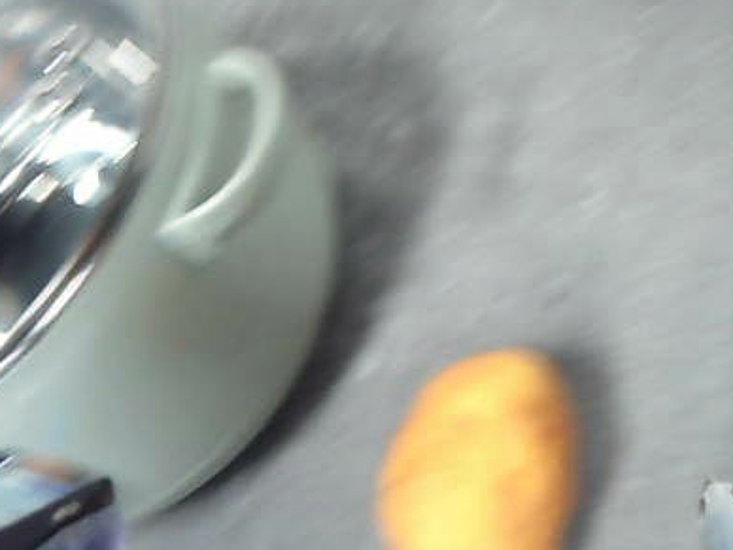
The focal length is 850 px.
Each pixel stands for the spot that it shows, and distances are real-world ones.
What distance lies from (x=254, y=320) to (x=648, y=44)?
212 millimetres

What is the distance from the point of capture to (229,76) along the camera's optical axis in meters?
0.310

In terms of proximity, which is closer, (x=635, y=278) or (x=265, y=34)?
(x=635, y=278)

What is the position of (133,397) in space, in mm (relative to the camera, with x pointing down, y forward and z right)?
(44, 304, -82)

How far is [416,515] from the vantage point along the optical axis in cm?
27.4

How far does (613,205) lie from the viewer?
1.154ft

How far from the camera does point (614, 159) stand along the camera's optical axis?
14.20 inches

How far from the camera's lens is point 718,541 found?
0.115 m

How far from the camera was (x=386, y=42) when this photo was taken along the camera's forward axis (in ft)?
1.504

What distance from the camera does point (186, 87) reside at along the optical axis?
0.995 ft

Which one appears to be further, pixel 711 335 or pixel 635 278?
pixel 635 278

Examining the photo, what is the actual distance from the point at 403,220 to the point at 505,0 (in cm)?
12.6

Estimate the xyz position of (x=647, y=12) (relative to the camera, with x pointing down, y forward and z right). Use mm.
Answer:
(-118, 388, 126)

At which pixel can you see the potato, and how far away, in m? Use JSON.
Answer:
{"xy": [482, 481], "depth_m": 0.268}

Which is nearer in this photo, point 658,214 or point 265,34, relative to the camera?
point 658,214

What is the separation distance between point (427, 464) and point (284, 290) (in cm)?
10.0

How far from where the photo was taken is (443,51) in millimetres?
436

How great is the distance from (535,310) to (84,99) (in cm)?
23.8
